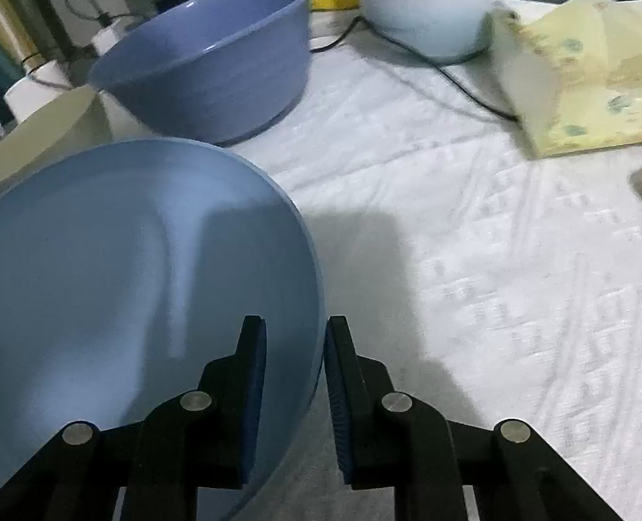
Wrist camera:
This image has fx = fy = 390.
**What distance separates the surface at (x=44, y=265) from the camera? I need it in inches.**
Approximately 6.2 in.

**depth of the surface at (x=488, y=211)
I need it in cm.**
Approximately 16.7 cm.

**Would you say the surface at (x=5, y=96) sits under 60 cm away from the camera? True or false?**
True.

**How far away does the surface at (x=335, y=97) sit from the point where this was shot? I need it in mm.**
Approximately 257 mm.

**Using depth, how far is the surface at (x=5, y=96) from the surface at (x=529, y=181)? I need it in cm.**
Approximately 56.8 cm.

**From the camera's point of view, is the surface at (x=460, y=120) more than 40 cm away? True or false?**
False.

